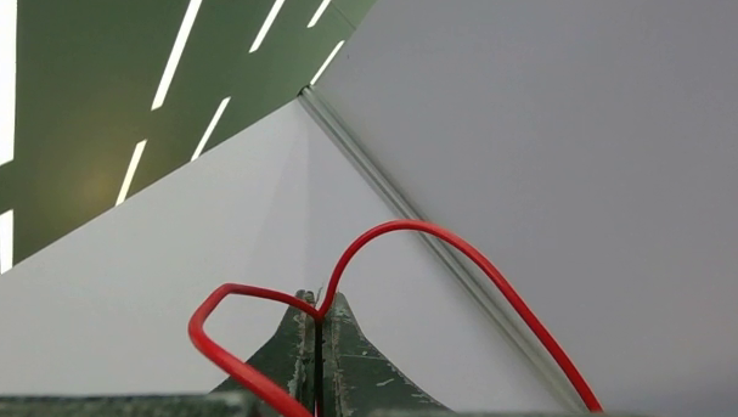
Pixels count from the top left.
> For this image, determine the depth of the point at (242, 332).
Around 79.9 centimeters
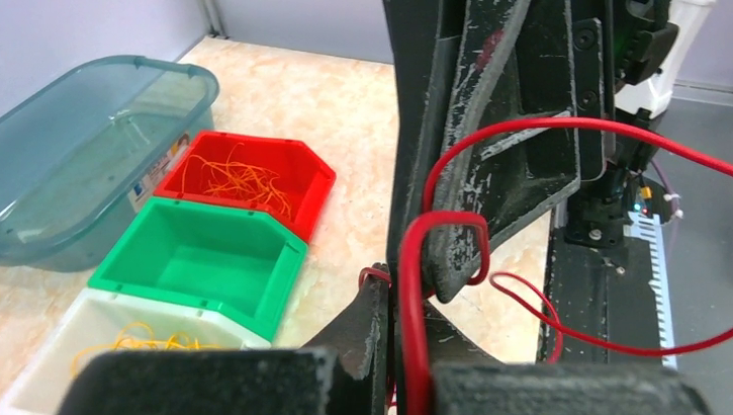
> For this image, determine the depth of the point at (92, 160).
Around 67.6 centimeters
